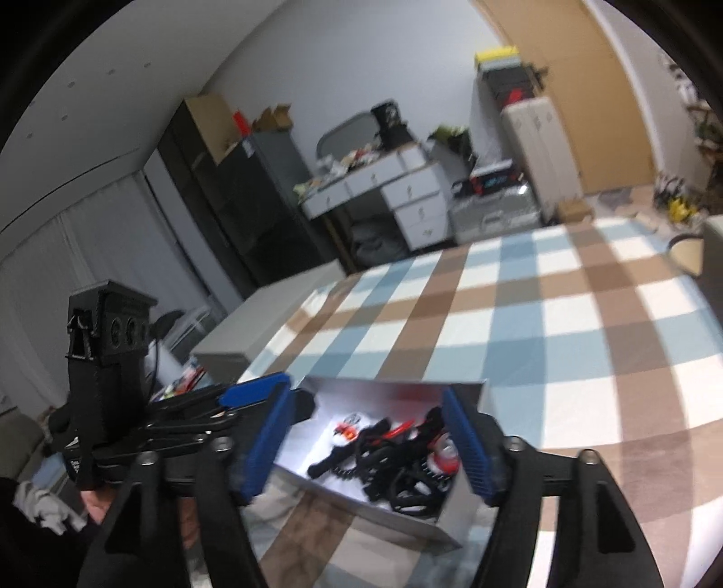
Query: Need the farther of the surface at x=415, y=351 and the surface at x=181, y=203 from the camera.
Result: The surface at x=181, y=203.
Query: Please determine whether the surface at x=258, y=117 is closer to the camera than the surface at x=502, y=335.
Result: Nope.
Query: Give me the range from the camera to the surface at x=381, y=227. Roughly is fine.
Result: 2.0 metres.
Query: Tell me the distance from the viewpoint to the surface at x=312, y=238. Roughly is fine.
Result: 2.0 metres.
Query: Tell me how far it is between the surface at x=502, y=335 and the surface at x=258, y=117. Roughly is fine.
Result: 2.6 metres.
